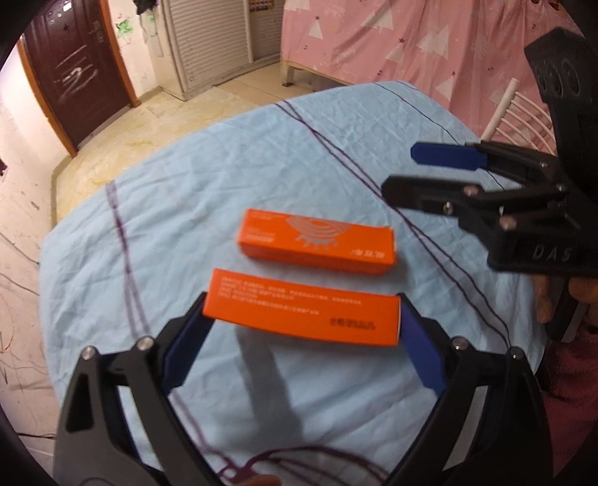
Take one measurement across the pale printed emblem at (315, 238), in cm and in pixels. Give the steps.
True span ≈ 1.8 cm
Edges: (314, 249), (318, 219)
Apparent span = √((318 - 314)² + (249 - 219)²) = 30 px
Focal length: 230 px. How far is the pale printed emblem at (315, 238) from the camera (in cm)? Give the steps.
Depth = focal length · true span / apparent span = 230 · 1.8 / 30 = 13.8 cm
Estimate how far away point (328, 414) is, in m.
0.101
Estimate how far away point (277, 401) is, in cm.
10.4
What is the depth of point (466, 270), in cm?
14.6
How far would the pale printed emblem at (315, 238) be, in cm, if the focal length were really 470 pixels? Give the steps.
Depth = focal length · true span / apparent span = 470 · 1.8 / 30 = 28.2 cm
